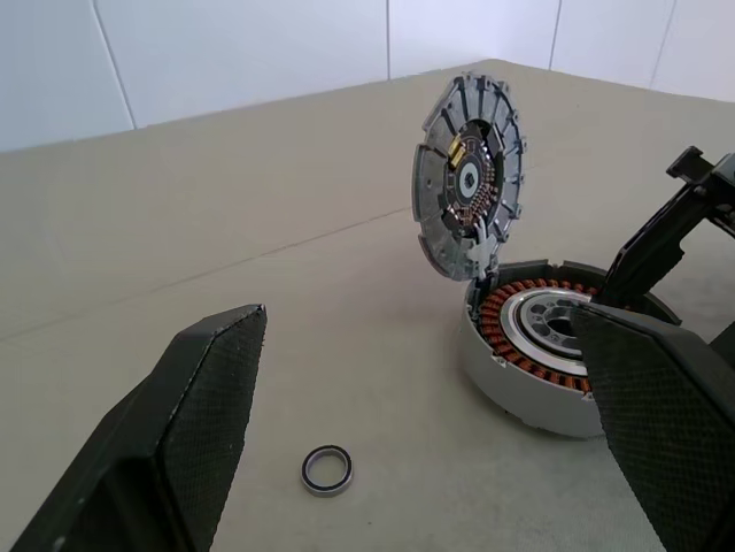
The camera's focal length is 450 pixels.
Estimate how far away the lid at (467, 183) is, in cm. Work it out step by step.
Real size ≈ 8.5 cm
Opposite edges: (460, 280), (476, 75)
Size in pixels = sqrt((476 - 460)^2 + (280 - 75)^2) = 206 px
Depth = focal length * real size / size in pixels = 450 * 8.5 / 206 = 18.6 cm
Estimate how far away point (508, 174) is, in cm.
20.5
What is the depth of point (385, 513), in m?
0.16
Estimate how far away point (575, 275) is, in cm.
22.3
